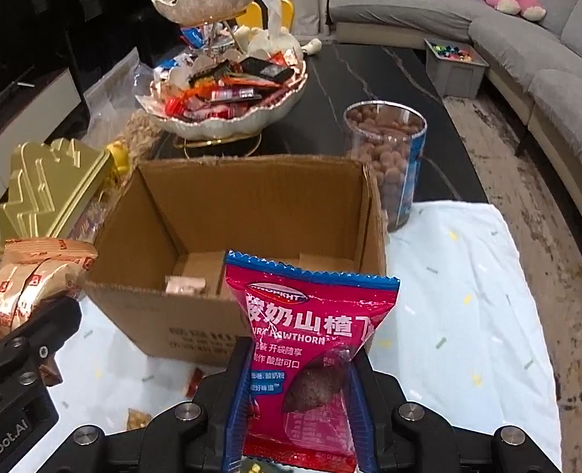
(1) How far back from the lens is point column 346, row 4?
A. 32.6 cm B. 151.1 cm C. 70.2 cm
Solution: B. 151.1 cm
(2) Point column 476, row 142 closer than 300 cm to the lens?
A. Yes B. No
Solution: A. Yes
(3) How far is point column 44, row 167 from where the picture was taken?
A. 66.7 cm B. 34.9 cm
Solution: B. 34.9 cm
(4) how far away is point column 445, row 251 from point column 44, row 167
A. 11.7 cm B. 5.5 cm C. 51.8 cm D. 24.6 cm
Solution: C. 51.8 cm
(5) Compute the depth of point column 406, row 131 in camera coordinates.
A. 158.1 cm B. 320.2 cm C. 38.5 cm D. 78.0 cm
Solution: C. 38.5 cm
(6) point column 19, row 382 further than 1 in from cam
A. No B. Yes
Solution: B. Yes
